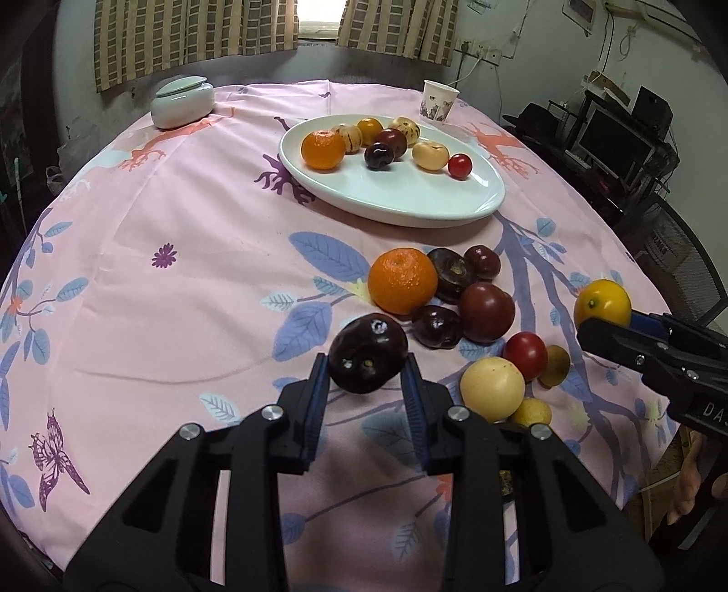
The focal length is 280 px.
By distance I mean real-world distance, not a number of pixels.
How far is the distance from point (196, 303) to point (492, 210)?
25.6 centimetres

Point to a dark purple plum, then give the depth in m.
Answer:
(367, 356), 0.106 m

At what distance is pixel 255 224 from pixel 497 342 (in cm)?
21.4

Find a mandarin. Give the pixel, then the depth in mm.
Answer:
[401,281], 170 mm

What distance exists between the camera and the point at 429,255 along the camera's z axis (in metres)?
0.202

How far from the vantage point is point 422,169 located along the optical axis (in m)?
0.319

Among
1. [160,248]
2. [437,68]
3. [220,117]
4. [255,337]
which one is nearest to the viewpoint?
[255,337]

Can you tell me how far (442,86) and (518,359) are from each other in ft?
1.828

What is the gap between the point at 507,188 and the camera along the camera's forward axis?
1.101 feet

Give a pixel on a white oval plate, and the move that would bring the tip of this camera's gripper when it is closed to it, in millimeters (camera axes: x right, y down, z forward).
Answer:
(410, 201), offset (47, -123, 137)

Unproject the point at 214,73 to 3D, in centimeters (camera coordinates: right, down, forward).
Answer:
(-62.1, -89.3, 77.3)

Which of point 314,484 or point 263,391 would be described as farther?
point 263,391

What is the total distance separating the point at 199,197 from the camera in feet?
0.784

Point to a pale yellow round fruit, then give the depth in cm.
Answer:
[492, 388], 12.9 cm

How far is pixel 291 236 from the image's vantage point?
219 mm

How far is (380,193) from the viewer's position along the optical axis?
268 millimetres

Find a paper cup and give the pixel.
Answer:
(439, 101)

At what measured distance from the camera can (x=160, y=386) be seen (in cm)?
12.7

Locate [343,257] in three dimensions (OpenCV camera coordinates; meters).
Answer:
(-0.016, -0.024, 0.212)

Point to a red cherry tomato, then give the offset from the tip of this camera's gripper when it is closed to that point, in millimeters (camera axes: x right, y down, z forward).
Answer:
[460,165], offset (117, -185, 172)

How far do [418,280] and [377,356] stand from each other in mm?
78

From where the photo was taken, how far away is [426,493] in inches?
4.43

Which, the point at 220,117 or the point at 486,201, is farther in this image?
the point at 220,117
